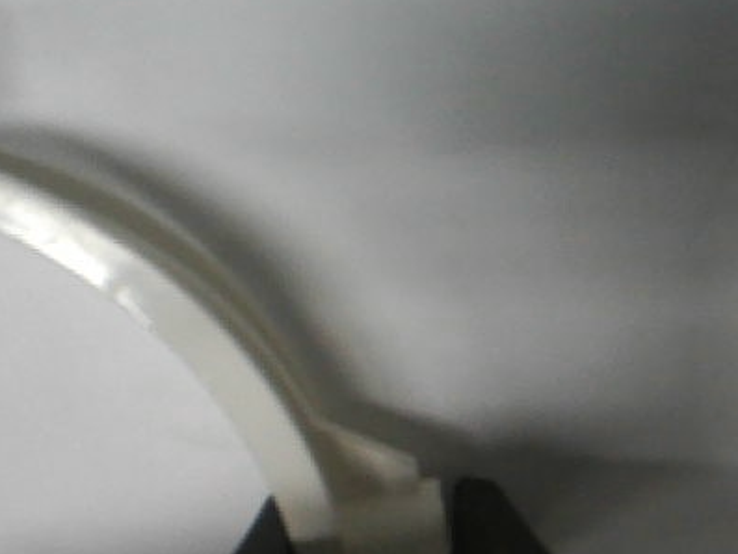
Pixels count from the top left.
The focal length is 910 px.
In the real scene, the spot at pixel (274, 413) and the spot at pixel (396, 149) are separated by four centimetres, point to point.
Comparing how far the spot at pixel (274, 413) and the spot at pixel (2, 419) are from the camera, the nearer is the spot at pixel (274, 413).
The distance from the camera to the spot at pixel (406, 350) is twelve centimetres.
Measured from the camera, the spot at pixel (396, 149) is twelve centimetres away.
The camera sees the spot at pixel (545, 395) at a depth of twelve centimetres.
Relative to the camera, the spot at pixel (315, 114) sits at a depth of twelve centimetres.
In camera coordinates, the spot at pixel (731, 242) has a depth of eleven centimetres.
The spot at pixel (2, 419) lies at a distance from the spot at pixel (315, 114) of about six centimetres.
